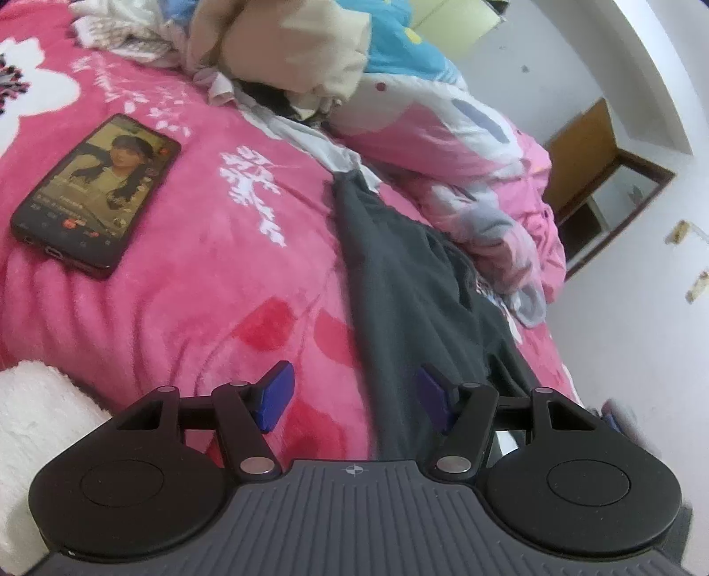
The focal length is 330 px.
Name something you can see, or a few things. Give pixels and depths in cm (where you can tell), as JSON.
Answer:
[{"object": "pink flowered blanket", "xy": [213, 275], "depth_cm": 18.9}, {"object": "phone", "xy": [95, 195], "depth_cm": 14.7}, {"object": "white fluffy sleeve", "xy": [36, 421]}, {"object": "pink-and-blue duvet", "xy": [465, 155], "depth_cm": 66.9}]

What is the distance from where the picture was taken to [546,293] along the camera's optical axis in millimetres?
1165

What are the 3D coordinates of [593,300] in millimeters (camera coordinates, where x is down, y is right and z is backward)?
(47, 1547, -1763)

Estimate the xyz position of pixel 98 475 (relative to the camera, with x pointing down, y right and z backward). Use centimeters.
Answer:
(3.8, -5.3, -4.6)

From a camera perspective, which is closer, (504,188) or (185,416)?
(185,416)

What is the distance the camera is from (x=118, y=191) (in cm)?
16.2

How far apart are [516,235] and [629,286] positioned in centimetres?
160.1

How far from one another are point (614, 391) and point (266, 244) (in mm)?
1906

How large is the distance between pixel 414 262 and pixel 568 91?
280.0 centimetres

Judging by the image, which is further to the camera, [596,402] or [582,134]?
[582,134]

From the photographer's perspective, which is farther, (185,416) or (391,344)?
(391,344)

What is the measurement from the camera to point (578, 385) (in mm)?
1558

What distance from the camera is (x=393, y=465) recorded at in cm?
6.2

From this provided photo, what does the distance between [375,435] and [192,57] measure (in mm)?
495

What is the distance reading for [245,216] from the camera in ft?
0.83

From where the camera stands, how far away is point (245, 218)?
0.25 metres

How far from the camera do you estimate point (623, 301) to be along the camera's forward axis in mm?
1549

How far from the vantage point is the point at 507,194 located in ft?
2.76
